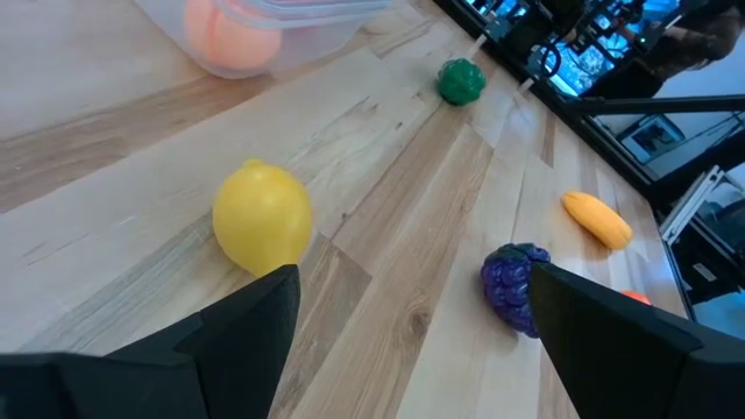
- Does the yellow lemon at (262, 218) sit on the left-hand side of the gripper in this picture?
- Yes
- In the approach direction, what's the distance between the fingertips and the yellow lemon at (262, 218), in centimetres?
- 4.6 centimetres
